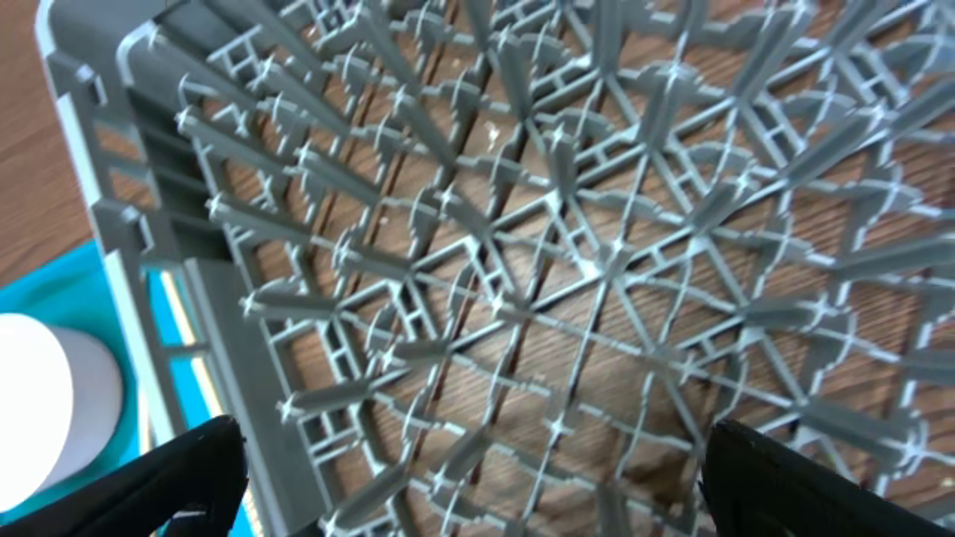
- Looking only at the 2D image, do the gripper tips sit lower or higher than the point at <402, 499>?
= higher
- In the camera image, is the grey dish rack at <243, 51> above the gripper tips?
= yes
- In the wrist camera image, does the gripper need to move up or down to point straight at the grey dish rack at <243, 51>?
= up
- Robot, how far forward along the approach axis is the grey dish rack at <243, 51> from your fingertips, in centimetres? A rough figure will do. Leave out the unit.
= 30
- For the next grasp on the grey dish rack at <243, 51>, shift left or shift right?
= left
